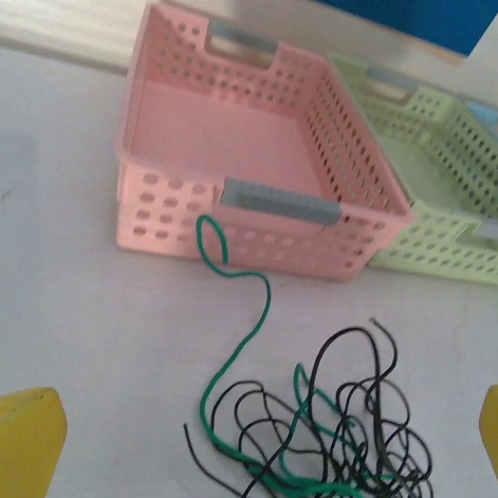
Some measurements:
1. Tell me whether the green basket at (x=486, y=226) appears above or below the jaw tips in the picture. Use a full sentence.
In the picture, the green basket at (x=486, y=226) is above the jaw tips.
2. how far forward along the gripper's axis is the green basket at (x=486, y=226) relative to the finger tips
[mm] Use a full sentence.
The remaining forward travel before the fingers are even with the green basket at (x=486, y=226) is 240mm.
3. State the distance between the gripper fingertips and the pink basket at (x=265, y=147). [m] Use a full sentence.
The distance from the fingertips to the pink basket at (x=265, y=147) is 0.391m.
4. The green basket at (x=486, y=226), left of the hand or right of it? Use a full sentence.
Relative to the end effector, the green basket at (x=486, y=226) falls on the right.
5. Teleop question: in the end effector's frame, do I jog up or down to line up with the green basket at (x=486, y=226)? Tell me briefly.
The gripper should go down.
